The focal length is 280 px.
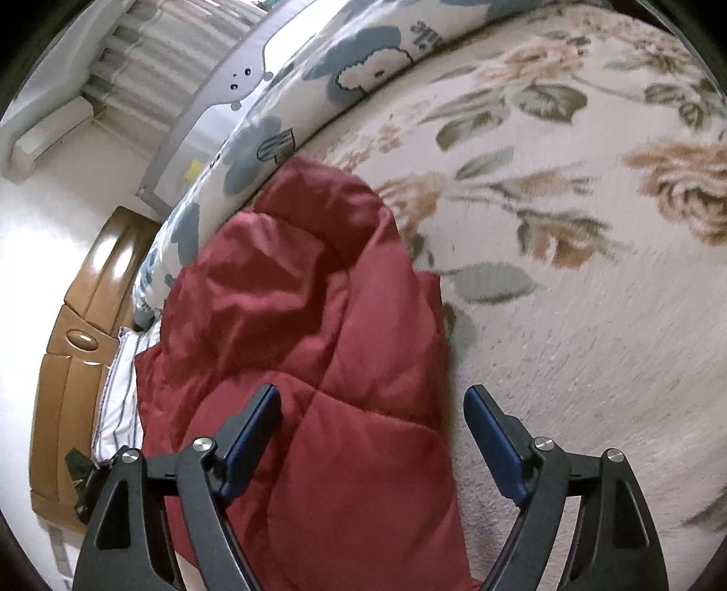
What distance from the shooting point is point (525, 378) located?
126 mm

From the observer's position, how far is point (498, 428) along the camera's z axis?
8.1cm

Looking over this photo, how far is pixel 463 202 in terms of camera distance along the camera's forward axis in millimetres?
199

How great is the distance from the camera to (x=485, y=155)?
202 millimetres

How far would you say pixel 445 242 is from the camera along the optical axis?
19.7cm

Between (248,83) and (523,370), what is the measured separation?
143.8 cm

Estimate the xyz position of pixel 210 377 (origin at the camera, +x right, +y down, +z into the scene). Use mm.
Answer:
(-99, 41, 151)

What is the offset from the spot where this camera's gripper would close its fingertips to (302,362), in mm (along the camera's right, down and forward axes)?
(-34, -11, 4)

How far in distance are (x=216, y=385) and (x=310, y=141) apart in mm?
565

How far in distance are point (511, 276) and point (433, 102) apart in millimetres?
289

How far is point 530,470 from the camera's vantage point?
0.063m

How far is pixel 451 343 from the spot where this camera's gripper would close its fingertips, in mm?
63

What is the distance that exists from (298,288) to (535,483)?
0.139 metres

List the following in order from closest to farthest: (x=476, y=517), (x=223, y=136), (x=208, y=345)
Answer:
(x=476, y=517), (x=208, y=345), (x=223, y=136)

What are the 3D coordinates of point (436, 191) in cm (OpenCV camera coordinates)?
(5.8, -10.4, 22.3)

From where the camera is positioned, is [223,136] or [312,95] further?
[223,136]

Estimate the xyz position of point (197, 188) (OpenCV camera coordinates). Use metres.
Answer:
(-0.515, -0.367, 0.667)

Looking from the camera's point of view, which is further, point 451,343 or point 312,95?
point 312,95

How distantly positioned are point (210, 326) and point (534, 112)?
323 millimetres

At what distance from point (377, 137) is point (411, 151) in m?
0.096

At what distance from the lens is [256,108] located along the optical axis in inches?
21.05

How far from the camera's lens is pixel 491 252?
169 millimetres

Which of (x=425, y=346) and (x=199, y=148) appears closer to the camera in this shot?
(x=425, y=346)

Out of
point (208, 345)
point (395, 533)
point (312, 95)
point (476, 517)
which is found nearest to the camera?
point (395, 533)

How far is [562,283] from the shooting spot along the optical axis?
13.0cm

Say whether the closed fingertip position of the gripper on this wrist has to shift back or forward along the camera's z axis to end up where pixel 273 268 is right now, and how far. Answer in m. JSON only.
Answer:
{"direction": "forward", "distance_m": 0.022}

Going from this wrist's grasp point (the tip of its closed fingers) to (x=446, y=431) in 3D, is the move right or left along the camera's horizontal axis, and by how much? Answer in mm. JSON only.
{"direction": "right", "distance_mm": 43}
